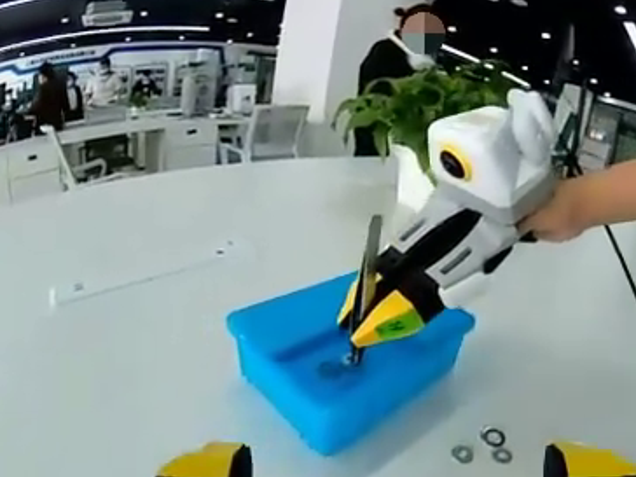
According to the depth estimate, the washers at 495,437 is 217 millimeters from the camera.
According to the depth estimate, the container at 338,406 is 191 millimeters from the camera.
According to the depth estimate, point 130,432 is 212 millimeters from the camera.
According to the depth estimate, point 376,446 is 217 millimeters from the camera.
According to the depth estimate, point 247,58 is 5461 millimeters from the camera.
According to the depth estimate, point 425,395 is 263 millimeters from the camera.
